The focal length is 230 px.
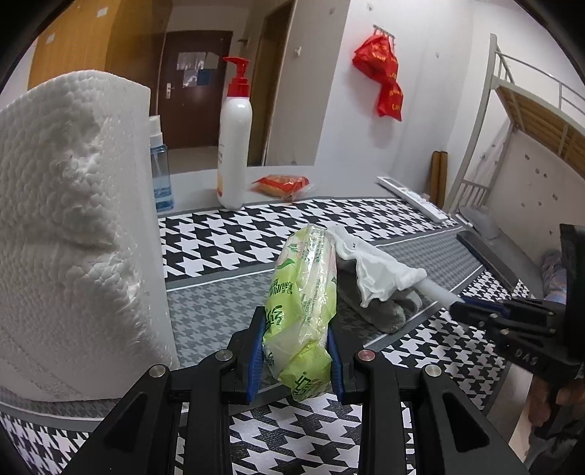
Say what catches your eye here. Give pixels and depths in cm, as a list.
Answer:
- red plastic bag (381,77): 99.0 cm

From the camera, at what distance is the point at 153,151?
21.5 centimetres

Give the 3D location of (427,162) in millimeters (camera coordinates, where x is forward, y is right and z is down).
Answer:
(1789, 1302, -891)

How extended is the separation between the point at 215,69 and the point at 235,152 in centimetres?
362.1

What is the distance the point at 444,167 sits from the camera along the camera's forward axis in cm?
181.0

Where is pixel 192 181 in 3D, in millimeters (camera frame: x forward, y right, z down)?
(342, -174, -123)

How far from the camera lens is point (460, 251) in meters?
0.32

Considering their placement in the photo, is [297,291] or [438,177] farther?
[438,177]

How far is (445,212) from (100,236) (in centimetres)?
157.9

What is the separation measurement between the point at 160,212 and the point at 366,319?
27.9 cm

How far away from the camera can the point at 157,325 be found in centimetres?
9.0

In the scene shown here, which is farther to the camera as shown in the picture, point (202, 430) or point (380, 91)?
point (380, 91)

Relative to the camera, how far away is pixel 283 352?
0.286 feet

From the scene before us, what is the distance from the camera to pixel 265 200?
0.32 m

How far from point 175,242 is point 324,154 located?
1298 mm

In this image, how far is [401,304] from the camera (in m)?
0.17

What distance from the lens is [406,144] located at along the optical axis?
5.019 feet

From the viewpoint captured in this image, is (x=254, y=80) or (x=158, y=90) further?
(x=158, y=90)
